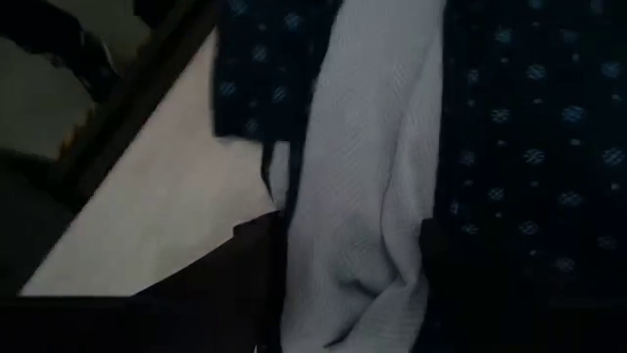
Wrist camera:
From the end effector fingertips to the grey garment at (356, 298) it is 22 mm.
